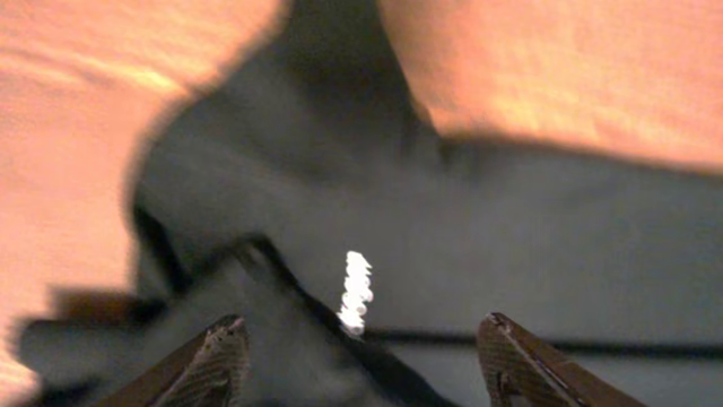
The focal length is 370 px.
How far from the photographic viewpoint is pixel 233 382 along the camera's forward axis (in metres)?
0.089

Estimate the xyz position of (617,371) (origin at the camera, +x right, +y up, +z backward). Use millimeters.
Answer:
(163, -107, -234)

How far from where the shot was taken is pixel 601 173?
22.7cm

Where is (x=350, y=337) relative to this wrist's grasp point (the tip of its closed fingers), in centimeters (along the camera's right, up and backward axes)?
(-0.7, -4.8, -12.9)

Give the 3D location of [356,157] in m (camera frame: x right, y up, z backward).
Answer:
(-0.005, 0.027, -0.216)

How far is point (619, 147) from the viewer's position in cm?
22.6

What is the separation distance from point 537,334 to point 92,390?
274mm

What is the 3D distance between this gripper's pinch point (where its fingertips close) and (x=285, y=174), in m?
0.137

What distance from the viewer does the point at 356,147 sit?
0.216 metres

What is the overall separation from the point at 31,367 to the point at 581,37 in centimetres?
38.0

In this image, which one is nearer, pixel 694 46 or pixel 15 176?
pixel 15 176

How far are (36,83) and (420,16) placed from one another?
218mm

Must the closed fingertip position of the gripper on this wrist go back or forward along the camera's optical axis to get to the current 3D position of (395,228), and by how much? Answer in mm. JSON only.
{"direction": "forward", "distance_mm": 126}

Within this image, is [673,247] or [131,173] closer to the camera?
[131,173]

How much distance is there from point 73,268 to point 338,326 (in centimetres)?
15.7

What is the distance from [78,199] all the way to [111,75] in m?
0.073

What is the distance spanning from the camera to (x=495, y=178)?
222mm

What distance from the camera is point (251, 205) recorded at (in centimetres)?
21.4

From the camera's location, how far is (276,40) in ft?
0.682

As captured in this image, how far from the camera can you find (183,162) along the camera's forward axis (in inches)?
8.25

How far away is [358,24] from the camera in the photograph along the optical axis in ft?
0.689

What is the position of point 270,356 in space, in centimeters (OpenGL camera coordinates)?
(-5.7, -9.2, -22.2)

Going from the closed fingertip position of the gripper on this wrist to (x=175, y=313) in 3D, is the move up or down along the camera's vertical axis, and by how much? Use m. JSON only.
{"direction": "down", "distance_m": 0.031}

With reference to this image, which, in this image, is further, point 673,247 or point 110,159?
point 673,247

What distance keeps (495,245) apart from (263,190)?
144mm
